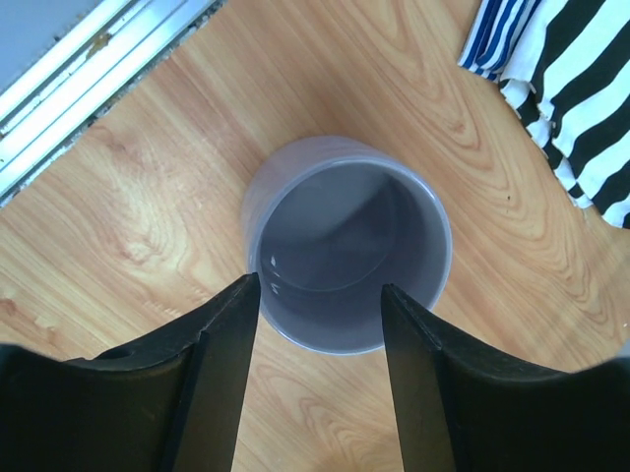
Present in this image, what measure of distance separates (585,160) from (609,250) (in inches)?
3.16

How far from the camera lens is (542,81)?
21.8 centimetres

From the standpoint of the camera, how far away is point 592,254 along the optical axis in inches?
11.17

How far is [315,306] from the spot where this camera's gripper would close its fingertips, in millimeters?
76

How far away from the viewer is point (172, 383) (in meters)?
0.066

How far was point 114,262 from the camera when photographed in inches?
9.23

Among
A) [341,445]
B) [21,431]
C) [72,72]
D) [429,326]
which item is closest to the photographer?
[21,431]

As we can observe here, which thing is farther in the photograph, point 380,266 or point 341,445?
point 341,445

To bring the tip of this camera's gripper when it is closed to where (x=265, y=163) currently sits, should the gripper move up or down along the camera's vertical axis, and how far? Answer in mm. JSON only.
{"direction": "up", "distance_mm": 63}

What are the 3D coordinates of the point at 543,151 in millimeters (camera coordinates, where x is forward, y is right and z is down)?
(251, 147, -58)

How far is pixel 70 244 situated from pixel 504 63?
27.6 centimetres

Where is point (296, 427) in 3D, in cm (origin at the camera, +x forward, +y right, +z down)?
(28.7, -1.8, 14.1)

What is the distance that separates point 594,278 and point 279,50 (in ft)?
0.917

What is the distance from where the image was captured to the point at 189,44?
0.685 feet

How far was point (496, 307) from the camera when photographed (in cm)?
28.4

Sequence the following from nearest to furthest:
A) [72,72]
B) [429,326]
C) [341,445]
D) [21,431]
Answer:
1. [21,431]
2. [429,326]
3. [72,72]
4. [341,445]

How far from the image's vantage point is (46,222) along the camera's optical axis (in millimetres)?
223

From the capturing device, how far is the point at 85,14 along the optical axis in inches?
8.08

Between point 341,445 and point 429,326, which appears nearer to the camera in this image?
point 429,326

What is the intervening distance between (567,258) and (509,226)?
0.188 feet

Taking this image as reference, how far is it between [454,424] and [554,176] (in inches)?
9.92

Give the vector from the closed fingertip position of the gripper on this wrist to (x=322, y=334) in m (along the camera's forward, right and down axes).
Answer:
(0.036, 0.001, 0.027)

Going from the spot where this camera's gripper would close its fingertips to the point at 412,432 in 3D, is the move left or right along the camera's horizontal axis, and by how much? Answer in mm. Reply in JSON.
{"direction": "right", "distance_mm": 23}

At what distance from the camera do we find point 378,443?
302mm

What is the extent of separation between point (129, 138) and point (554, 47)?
247 millimetres

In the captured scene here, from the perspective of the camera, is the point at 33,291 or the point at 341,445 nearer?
the point at 33,291

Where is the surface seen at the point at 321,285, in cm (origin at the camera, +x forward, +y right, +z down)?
(24.5, 0.0, 2.9)
